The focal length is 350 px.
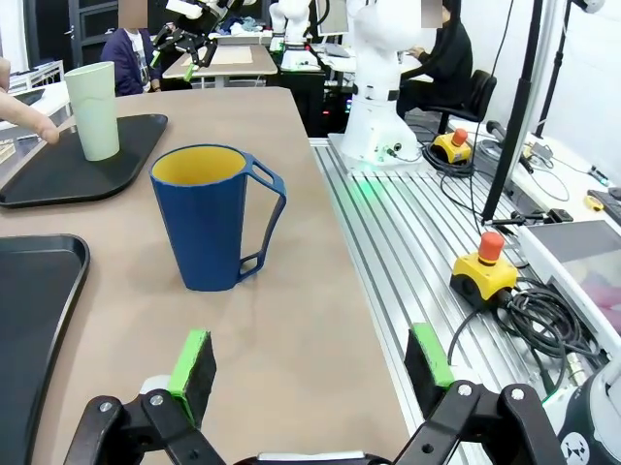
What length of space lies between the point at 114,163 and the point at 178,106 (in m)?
0.309

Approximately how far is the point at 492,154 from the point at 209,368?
0.980 meters

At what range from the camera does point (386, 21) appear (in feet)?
2.063

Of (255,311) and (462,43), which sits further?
(462,43)

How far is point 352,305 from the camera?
1.030ft

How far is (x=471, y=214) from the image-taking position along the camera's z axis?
0.728 metres

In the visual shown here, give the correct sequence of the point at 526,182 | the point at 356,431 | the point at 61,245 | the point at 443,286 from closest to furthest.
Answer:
the point at 356,431, the point at 61,245, the point at 443,286, the point at 526,182

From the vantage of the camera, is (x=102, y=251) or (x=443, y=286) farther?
(x=443, y=286)

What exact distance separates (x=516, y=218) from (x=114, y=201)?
29.17 inches

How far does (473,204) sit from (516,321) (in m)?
0.394

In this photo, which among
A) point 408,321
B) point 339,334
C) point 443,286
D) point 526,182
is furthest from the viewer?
point 526,182

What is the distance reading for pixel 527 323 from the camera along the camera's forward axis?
1.434ft

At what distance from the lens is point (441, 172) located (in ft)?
2.872

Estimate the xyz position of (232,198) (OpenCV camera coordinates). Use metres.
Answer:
(-0.058, -0.030, 0.259)

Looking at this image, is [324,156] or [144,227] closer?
[144,227]

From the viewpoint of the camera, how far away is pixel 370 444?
210mm

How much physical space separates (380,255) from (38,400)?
1.733 feet

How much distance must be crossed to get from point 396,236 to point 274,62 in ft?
5.283

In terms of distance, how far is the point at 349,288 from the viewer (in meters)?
0.331

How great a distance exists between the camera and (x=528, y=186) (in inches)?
30.18

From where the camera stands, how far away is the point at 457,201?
29.95 inches

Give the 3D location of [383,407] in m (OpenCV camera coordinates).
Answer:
(0.055, 0.125, 0.234)

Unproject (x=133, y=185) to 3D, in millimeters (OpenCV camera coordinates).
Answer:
(-250, -75, 452)
